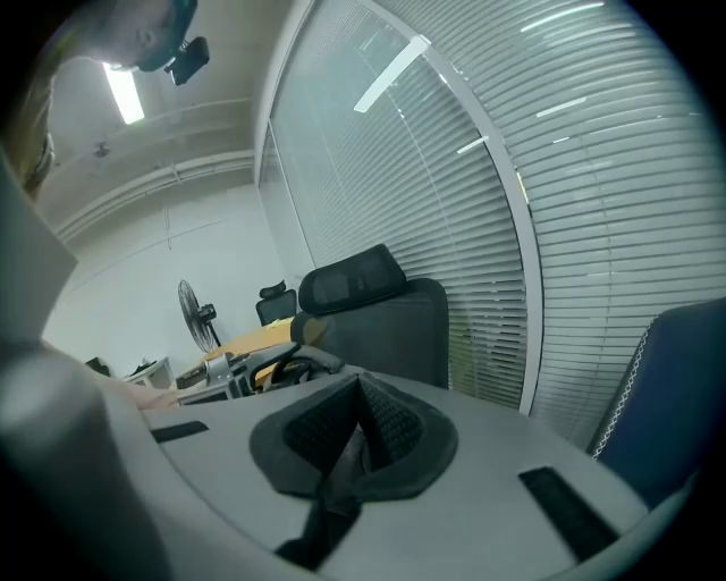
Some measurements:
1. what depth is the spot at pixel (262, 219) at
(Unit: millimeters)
I'd say 1983 millimeters.
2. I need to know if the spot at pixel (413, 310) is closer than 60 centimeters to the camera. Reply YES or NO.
YES
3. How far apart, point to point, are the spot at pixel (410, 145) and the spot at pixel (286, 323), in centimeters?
Straight line: 122.2 centimeters.
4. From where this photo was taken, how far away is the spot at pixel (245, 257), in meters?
The spot at pixel (245, 257) sits about 1.887 meters away.
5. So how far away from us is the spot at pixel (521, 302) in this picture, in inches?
Somewhere near 12.7 inches.
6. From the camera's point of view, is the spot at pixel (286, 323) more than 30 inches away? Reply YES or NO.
YES
